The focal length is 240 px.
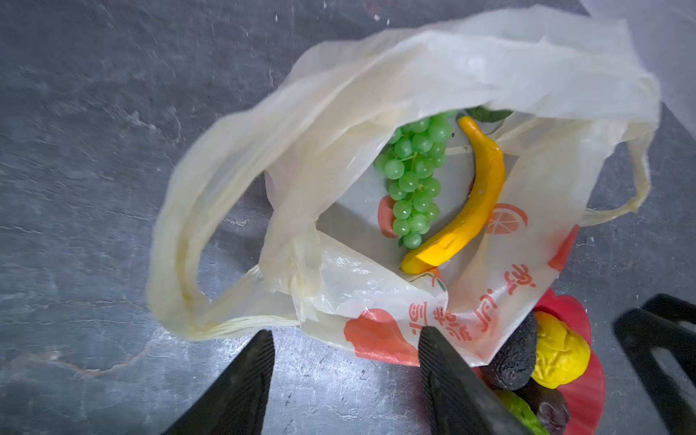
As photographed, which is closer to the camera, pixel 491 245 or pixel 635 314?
pixel 635 314

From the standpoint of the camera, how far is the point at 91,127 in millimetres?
180

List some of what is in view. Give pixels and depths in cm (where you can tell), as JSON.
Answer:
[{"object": "tabletop", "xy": [94, 150], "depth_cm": 18.0}, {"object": "lemon", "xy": [561, 353], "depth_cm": 25.8}, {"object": "plastic bag", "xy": [433, 75]}]

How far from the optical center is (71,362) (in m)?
0.17

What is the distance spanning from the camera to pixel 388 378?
0.26m

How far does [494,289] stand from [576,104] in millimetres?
148

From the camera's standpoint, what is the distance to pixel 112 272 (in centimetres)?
18.0

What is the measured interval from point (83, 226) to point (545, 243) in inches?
14.79

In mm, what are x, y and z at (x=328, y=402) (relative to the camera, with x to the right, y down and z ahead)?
(-19, 174, 232)

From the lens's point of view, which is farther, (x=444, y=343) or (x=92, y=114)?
(x=92, y=114)

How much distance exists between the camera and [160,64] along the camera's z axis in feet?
0.65

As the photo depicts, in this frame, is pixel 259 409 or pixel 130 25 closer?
pixel 259 409

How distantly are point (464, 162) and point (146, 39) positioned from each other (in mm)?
336

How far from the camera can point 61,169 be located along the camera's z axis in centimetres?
17.3

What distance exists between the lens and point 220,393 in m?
0.06

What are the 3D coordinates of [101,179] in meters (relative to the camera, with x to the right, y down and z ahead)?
(-0.183, -0.019, 0.181)

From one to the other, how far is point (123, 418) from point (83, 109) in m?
0.21

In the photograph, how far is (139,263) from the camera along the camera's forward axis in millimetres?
186
